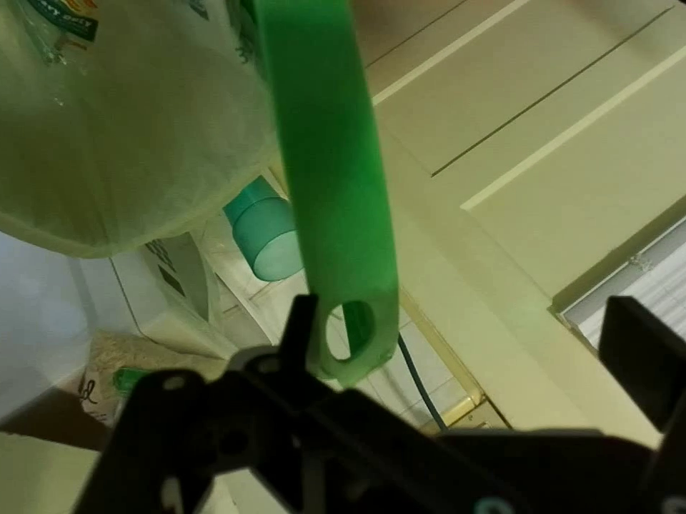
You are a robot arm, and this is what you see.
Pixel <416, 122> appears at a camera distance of 112.4 cm.
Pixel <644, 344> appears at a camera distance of 13.3 cm.
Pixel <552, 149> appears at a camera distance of 100.4 cm.
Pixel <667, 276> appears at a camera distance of 80.9 cm.
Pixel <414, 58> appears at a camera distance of 121.1 cm.
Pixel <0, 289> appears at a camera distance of 43.9 cm.
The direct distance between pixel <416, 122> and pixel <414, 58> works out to 19.1 cm.
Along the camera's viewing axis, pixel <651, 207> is 89.8 cm out.
